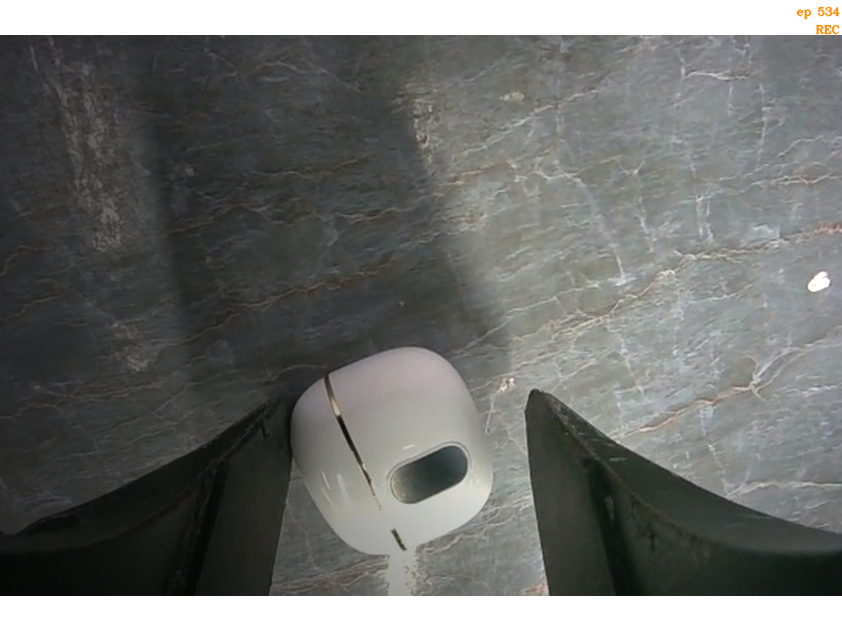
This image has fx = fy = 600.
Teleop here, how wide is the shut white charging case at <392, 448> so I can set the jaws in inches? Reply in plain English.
roughly 1.7 inches

